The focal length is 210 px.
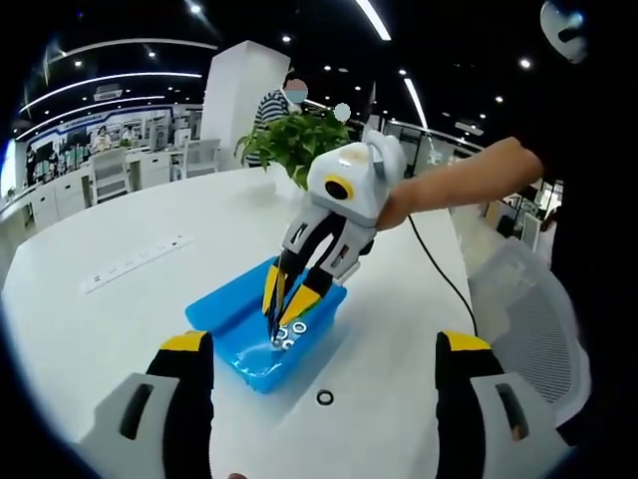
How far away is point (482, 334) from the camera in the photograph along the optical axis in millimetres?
291

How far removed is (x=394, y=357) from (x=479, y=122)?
5.71 meters

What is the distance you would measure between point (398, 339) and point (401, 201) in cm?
18.9

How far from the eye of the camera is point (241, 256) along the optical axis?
382 mm

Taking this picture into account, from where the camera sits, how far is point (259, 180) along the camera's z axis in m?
0.96

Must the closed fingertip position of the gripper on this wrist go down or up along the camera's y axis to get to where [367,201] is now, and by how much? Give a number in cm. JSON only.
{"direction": "up", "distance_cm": 9.2}

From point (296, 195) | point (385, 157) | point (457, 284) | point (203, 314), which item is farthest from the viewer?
point (296, 195)

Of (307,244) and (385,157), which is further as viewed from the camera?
(307,244)

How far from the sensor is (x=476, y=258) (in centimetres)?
234.6

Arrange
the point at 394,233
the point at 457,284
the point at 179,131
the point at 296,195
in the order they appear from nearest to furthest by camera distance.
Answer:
the point at 457,284 < the point at 394,233 < the point at 296,195 < the point at 179,131

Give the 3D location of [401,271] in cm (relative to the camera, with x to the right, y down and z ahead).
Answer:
(16.4, 6.7, 42.1)

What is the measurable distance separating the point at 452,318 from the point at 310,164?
1.827ft

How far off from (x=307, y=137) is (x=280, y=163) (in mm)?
111

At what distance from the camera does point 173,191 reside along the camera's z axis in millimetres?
675

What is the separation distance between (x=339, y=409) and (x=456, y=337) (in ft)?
0.52

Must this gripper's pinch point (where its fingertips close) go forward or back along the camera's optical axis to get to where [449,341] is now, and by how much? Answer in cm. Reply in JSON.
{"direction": "back", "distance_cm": 3.4}

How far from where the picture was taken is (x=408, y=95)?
364.8cm

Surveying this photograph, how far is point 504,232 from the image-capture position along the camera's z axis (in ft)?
11.24

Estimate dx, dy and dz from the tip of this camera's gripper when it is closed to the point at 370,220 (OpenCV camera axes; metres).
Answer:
(0.040, -0.077, 0.077)

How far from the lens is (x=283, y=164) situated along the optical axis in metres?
0.59

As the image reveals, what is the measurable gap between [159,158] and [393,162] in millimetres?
2594

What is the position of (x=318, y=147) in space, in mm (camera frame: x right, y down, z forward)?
(-15, -280, 591)

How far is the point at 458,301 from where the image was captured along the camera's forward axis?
34.7cm

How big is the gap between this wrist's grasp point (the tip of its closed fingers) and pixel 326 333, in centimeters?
15.9

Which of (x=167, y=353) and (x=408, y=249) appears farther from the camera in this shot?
(x=408, y=249)

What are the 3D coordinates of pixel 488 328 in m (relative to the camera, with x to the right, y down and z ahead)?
(0.322, 0.172, 0.288)

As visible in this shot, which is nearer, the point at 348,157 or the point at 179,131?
the point at 348,157
